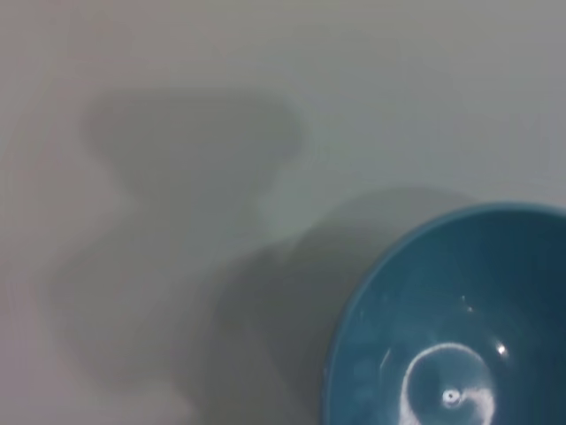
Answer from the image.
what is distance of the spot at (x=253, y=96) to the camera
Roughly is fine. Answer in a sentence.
The estimated depth of the spot at (x=253, y=96) from the camera is 271 mm.

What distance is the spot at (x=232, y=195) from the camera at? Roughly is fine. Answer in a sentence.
The z-distance from the camera to the spot at (x=232, y=195) is 256 mm.

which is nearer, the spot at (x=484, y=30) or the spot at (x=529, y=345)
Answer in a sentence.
Looking at the spot at (x=484, y=30) and the spot at (x=529, y=345), the camera sits closer to the spot at (x=529, y=345).

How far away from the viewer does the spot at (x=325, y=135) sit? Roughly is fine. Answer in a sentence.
The spot at (x=325, y=135) appears at a camera distance of 270 mm.

